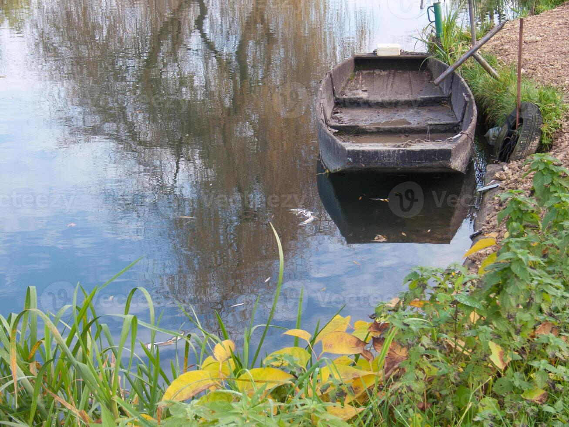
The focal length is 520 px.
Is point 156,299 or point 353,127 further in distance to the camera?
point 353,127

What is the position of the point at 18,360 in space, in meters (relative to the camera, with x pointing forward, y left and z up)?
(2.18, 1.10, -0.61)

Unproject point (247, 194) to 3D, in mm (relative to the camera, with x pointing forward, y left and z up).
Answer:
(5523, 390, 204)

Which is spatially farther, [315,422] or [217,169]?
[217,169]

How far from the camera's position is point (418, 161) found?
4.80m

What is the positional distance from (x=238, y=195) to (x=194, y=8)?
10895 mm

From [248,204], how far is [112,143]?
2.46 m

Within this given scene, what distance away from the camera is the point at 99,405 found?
7.06 ft

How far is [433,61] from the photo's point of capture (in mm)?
7859

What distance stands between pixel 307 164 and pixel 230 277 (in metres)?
2.50

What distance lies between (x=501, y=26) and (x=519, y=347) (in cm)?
524

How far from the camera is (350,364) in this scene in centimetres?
233

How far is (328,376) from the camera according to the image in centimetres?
198

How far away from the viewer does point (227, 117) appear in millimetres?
7559

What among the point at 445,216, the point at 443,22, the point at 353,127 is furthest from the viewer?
the point at 443,22

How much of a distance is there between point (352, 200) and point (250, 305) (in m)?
2.03

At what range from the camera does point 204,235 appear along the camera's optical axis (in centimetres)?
478

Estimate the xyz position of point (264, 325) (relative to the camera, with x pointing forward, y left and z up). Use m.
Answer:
(3.26, 0.12, -0.70)

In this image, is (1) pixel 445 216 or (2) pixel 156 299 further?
(1) pixel 445 216

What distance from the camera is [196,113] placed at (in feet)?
25.4

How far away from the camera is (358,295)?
3871 mm

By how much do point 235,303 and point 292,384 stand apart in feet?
6.12

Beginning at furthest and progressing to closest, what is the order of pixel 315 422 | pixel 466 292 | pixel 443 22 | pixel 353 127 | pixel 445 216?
pixel 443 22, pixel 353 127, pixel 445 216, pixel 466 292, pixel 315 422
